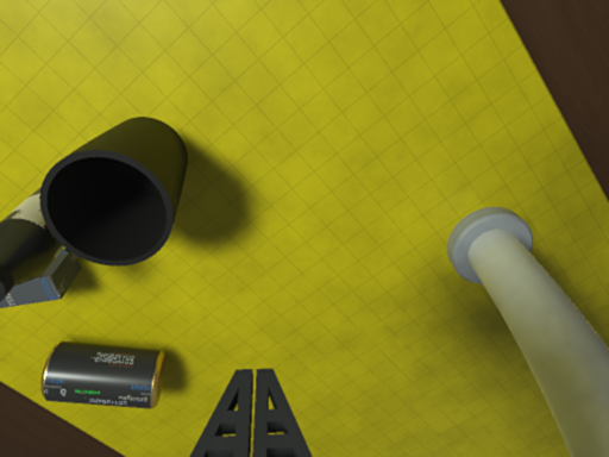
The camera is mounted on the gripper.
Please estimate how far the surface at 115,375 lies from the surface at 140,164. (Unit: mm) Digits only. 291
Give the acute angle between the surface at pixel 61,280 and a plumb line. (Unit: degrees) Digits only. 0
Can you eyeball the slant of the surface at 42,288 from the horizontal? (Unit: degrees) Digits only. 0
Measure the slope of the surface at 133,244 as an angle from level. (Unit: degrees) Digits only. 87
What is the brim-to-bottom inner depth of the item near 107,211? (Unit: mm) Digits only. 118
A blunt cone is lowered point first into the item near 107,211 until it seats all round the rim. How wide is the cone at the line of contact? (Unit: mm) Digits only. 85
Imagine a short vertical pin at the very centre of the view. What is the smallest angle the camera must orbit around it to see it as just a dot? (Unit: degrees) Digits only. 28
